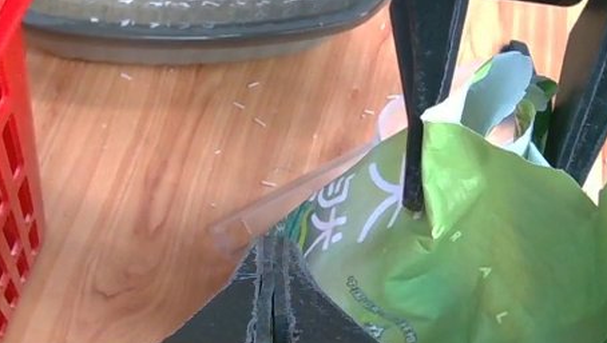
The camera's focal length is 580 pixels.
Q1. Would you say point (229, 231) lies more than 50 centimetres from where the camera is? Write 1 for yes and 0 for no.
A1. 0

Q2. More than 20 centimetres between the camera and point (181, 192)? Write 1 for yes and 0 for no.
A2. 1

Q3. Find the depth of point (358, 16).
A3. 34.6 centimetres

